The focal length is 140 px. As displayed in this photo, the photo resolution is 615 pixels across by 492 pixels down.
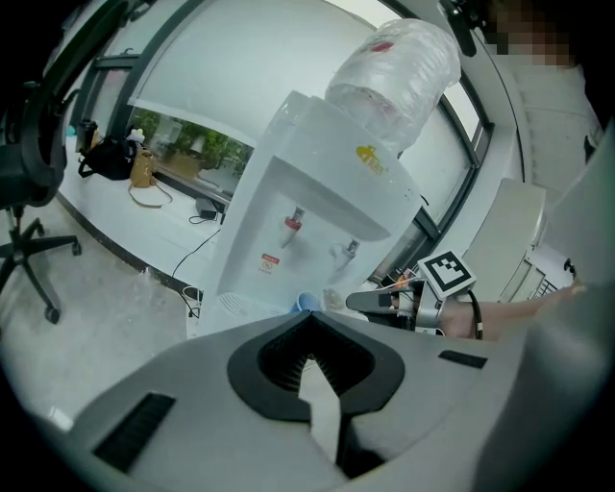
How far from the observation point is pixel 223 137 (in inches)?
25.06

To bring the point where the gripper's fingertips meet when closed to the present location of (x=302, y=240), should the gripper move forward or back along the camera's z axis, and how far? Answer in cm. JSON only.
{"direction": "forward", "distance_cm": 16.4}

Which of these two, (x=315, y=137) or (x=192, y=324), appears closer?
(x=315, y=137)

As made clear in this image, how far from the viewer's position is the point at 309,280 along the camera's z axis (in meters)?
0.32

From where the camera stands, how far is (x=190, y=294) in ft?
1.97

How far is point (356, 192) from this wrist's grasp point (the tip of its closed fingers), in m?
0.18

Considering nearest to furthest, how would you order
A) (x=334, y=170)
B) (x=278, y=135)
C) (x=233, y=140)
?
(x=278, y=135) < (x=334, y=170) < (x=233, y=140)

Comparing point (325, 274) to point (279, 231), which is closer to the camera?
point (279, 231)

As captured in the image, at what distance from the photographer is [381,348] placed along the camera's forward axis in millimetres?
54

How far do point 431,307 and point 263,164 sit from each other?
285mm

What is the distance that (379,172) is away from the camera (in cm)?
20.0

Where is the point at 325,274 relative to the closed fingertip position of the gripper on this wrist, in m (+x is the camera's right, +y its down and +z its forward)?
(0.029, 0.014, 0.209)

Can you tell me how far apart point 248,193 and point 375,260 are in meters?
0.27

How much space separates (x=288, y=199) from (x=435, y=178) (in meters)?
1.30

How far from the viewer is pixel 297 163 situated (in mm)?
183

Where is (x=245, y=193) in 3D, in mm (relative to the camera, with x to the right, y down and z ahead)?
(-90, -73, 193)

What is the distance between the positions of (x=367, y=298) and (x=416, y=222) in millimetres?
1173

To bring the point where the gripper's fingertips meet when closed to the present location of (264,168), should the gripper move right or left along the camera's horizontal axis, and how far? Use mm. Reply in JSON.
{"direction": "left", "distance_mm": 68}

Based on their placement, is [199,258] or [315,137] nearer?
[315,137]

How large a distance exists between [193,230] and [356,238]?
1.947ft

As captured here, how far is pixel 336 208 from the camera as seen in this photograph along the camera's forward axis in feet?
0.79

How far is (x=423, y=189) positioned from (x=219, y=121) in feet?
4.66

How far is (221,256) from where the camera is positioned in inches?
9.04

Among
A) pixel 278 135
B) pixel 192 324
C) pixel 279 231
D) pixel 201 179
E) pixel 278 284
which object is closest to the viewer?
pixel 278 135

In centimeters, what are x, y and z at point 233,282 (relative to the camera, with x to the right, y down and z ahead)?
(-15.7, 8.0, 28.2)

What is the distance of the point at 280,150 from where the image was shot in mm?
172

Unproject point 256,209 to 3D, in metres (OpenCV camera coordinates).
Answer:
(-0.082, -0.054, 0.217)
